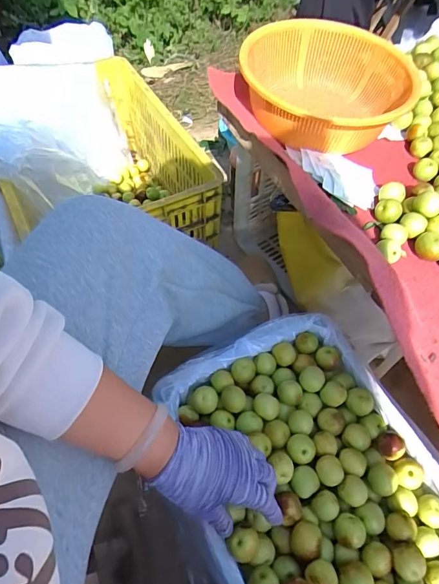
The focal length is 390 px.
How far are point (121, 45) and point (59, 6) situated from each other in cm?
37.9

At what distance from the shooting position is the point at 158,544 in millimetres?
599

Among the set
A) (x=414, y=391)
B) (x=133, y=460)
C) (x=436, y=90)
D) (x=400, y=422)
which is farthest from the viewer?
(x=414, y=391)

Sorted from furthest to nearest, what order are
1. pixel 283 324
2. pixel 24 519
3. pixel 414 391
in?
pixel 414 391
pixel 283 324
pixel 24 519

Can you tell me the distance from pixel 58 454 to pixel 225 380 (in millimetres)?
244

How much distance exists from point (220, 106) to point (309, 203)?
0.288 m

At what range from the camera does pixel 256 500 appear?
382 mm

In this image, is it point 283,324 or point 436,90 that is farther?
point 436,90

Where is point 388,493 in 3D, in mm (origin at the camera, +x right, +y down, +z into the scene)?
(199, 238, 457)

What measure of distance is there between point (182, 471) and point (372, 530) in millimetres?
245

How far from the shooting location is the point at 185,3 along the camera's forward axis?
1.892m

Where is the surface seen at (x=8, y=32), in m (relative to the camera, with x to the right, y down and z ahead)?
(-0.847, -1.044, 1.572)

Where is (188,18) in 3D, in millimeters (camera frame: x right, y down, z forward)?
(-155, -1369, 1945)

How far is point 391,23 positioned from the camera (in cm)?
120.3

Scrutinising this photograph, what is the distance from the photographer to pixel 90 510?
0.347 meters

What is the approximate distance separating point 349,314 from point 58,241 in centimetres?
48.9

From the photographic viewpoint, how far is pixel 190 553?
1.637 feet

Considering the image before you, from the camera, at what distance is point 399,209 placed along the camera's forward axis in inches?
20.56

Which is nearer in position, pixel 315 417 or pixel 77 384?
pixel 77 384

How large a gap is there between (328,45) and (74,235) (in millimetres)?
568

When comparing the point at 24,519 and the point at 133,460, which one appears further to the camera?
the point at 133,460

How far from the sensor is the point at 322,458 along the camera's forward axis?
0.477 metres

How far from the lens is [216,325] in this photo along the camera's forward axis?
1.967ft
